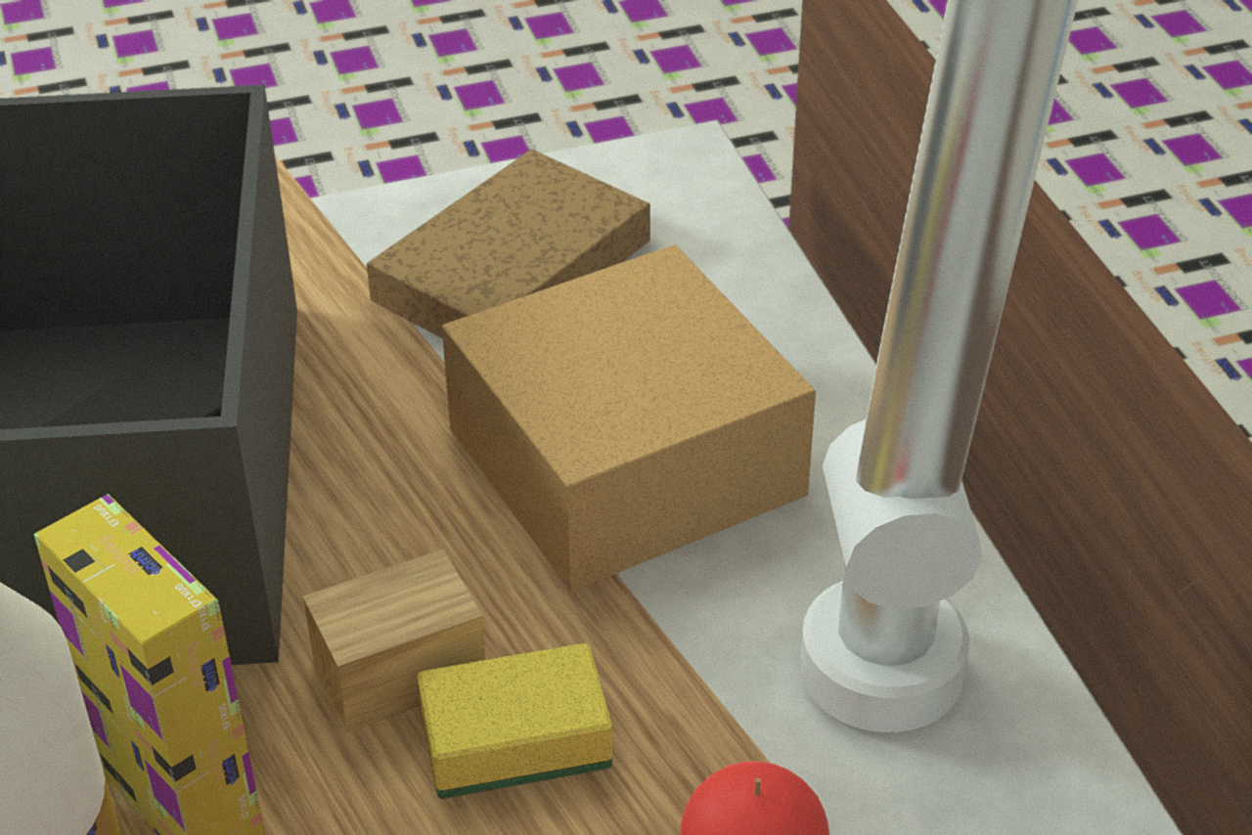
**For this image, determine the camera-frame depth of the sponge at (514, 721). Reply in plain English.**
About 101.7 cm from the camera.

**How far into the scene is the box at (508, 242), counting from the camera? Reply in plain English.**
131.4 cm from the camera.

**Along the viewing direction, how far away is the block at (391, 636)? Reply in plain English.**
The block at (391, 636) sits about 103.7 cm away.

